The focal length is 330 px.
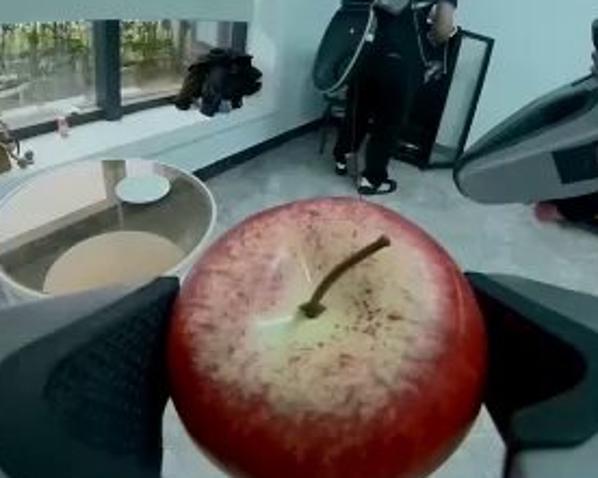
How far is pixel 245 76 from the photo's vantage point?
1977 millimetres

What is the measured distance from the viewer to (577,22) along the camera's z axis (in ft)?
5.58

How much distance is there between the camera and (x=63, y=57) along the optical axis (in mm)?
1286

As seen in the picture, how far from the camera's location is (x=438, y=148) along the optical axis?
101.05 inches

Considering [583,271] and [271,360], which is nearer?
[271,360]

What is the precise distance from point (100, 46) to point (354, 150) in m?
1.69

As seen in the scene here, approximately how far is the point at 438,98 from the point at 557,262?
57.00 inches

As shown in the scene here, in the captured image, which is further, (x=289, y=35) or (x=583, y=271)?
(x=289, y=35)

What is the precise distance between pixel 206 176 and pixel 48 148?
95.9cm

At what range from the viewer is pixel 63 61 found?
1.30 metres

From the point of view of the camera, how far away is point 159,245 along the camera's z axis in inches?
34.15

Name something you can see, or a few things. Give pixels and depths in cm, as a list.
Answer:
- red apple (328, 349): 6.7 cm

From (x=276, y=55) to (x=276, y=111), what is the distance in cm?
45.1

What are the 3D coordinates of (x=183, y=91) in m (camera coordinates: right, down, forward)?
(-0.745, -0.870, 1.845)

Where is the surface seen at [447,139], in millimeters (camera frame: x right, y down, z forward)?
(1276, -800, 2540)

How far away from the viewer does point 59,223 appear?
0.88m

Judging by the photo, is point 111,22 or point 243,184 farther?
point 243,184

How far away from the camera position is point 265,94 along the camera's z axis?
7.124 ft
